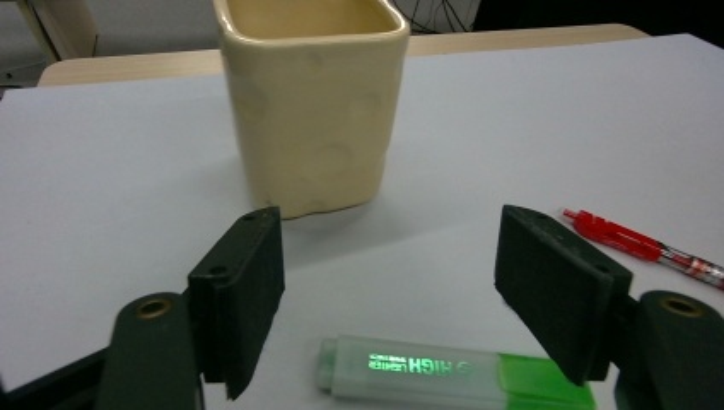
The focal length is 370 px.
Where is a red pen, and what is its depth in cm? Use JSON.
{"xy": [596, 229], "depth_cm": 23.6}
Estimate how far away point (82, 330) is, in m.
0.170
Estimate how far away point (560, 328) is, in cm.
7.9
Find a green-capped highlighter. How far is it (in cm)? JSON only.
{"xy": [378, 369], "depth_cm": 15.8}
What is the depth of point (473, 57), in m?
0.416
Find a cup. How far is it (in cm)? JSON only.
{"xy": [313, 52], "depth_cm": 15.2}
